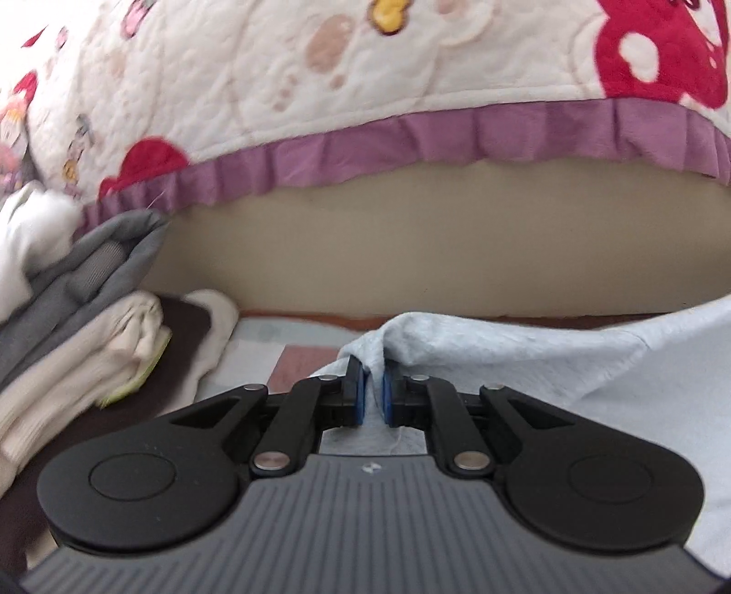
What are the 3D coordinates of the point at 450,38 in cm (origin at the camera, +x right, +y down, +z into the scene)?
(5.8, -17.8, 19.4)

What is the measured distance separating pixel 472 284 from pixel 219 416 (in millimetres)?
277

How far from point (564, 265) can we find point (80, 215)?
635 millimetres

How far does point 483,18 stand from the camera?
0.179 m

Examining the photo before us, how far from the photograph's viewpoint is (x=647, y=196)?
0.717ft

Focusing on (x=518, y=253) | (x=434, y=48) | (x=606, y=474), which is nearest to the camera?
(x=606, y=474)

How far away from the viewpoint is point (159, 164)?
30.3 centimetres

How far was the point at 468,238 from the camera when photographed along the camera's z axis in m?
0.291

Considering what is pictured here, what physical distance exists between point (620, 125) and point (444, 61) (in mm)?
133

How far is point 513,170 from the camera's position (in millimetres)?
244

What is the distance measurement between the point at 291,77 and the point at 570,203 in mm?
253

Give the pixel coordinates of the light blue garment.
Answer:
(526, 361)

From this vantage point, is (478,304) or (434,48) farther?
(478,304)

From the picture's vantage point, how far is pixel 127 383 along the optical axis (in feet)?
0.701

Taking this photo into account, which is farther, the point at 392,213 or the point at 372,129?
the point at 392,213

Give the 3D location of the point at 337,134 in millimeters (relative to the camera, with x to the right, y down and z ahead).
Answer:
(-26, -121, 255)

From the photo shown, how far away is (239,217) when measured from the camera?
331 millimetres

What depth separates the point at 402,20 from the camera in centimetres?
19.3
